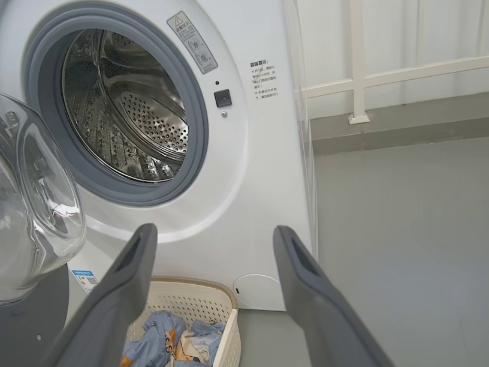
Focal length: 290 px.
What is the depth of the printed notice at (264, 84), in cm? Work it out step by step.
True size: about 4.5 cm
Edge pixels: (261, 60), (266, 98)
Size in pixels = sqrt((266 - 261)^2 + (98 - 60)^2) = 38 px
Depth = focal length * true size / size in pixels = 290 * 4.5 / 38 = 34.3 cm
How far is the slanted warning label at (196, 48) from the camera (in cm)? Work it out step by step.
True size: about 7.9 cm
Edge pixels: (174, 15), (211, 69)
Size in pixels = sqrt((211 - 174)^2 + (69 - 15)^2) = 65 px
Depth = focal length * true size / size in pixels = 290 * 7.9 / 65 = 35.2 cm
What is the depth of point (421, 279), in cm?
57.5
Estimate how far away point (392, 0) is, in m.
0.896
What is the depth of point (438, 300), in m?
0.529
